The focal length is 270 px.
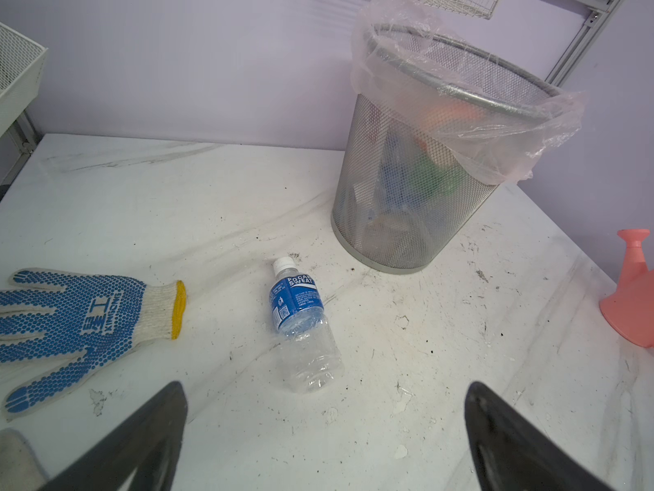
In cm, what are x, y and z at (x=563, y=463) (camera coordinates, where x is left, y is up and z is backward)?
(-5.4, -4.6, -6.3)

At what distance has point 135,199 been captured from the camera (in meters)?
0.46

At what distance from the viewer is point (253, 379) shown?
326 millimetres

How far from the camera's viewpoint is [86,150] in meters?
0.50

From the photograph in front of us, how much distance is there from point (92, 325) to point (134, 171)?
0.931 ft

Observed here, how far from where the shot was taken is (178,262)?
400mm

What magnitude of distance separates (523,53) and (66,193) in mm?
999

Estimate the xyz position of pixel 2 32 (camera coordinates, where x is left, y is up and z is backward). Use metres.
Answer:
(0.362, 0.222, -0.305)

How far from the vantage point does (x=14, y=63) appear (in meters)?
0.32

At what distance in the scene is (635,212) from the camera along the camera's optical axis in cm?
62.0

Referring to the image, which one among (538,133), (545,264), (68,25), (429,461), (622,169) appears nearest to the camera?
(538,133)

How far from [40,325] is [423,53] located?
61.0cm

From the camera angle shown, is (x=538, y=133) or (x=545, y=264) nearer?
(x=538, y=133)

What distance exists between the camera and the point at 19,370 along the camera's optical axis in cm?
28.2

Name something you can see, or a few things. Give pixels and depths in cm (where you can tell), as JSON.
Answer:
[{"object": "counter", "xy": [431, 404], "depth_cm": 35.2}, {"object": "bin", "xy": [402, 221]}, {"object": "Pocari Sweat bottle", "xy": [303, 323], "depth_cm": 31.9}]

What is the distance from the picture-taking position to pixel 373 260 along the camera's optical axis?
0.46m

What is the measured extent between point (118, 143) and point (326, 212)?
421mm

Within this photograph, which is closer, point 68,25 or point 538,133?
point 538,133
